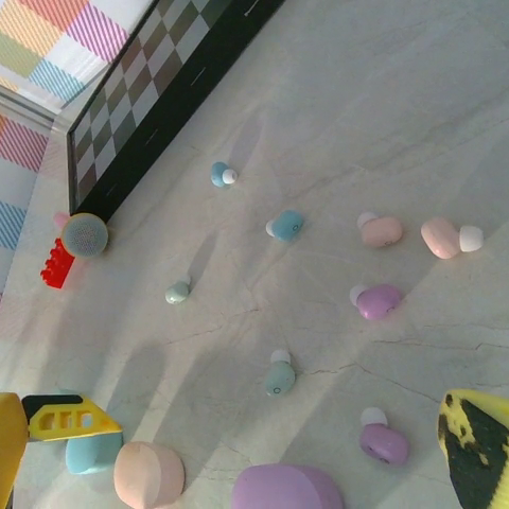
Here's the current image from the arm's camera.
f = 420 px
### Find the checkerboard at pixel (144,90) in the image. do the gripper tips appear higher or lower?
The gripper tips are lower in the image.

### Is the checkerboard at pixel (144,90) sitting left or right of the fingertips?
Left, judging by the image.

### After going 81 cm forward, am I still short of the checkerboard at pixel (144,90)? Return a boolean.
false

